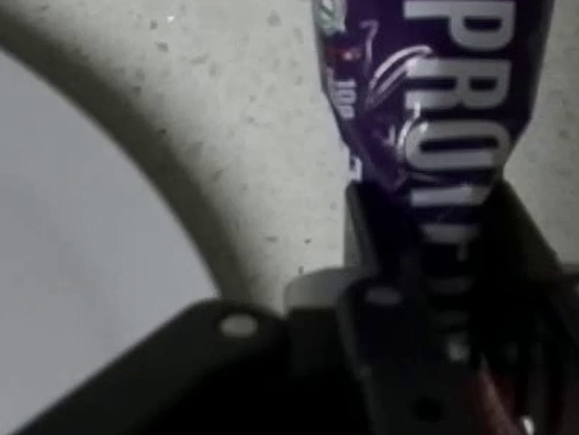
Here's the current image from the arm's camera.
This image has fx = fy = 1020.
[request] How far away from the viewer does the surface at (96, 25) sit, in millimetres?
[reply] About 240 millimetres from the camera.
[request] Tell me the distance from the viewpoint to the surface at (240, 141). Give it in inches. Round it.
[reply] 10 inches or so.
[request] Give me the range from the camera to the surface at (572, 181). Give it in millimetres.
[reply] Approximately 260 millimetres.
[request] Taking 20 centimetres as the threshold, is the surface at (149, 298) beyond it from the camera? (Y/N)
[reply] Y
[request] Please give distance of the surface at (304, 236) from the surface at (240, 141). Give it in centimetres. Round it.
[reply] roughly 3 centimetres
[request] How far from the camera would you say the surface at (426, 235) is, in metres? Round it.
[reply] Close to 0.15 metres.
